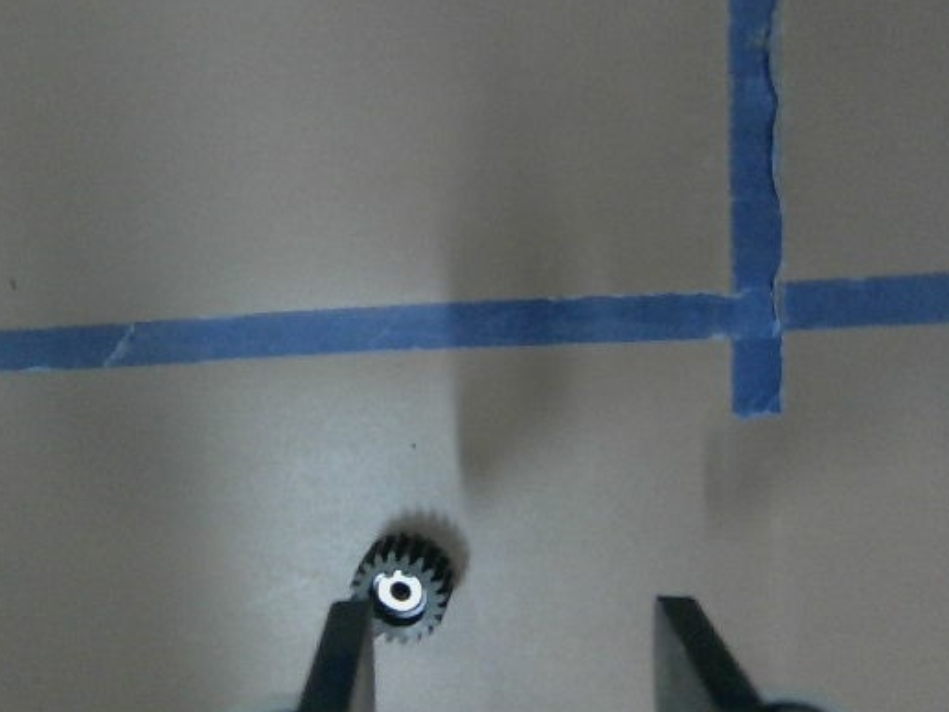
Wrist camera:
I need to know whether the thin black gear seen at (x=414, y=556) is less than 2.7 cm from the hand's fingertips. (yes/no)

no

